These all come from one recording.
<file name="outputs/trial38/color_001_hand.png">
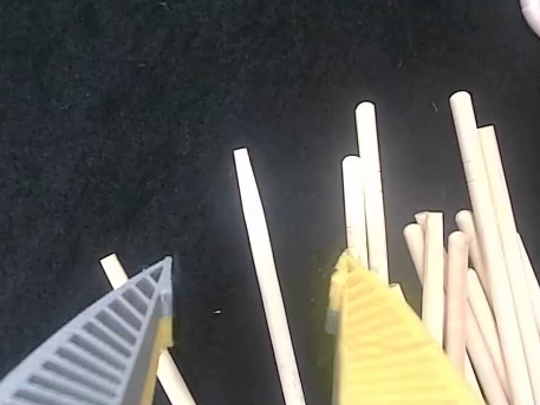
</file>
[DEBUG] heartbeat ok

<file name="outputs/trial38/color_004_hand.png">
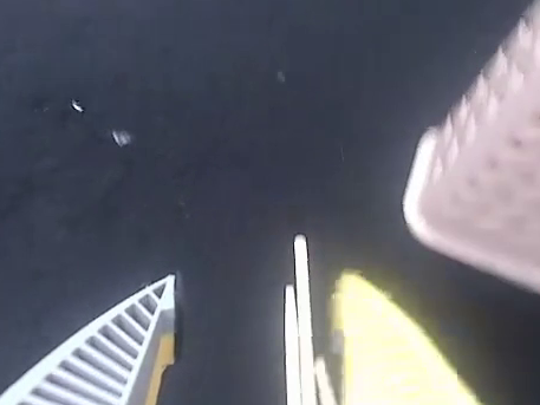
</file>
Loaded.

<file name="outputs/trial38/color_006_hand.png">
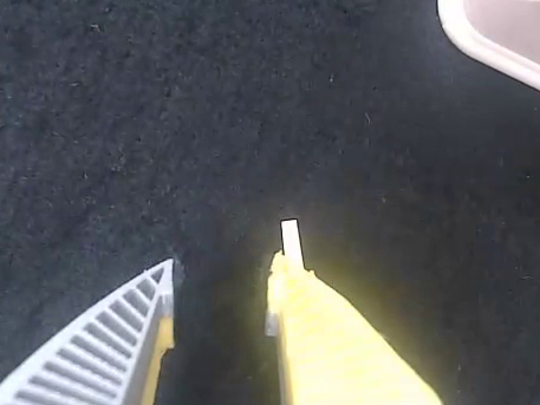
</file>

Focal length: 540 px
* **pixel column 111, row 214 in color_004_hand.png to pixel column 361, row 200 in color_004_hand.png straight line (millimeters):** 120
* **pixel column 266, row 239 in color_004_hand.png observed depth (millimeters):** 251
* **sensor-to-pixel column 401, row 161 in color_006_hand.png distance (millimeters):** 174
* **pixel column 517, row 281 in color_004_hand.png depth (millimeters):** 260
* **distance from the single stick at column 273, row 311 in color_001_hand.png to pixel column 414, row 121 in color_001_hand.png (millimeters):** 71
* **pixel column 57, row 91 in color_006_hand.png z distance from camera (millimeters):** 152
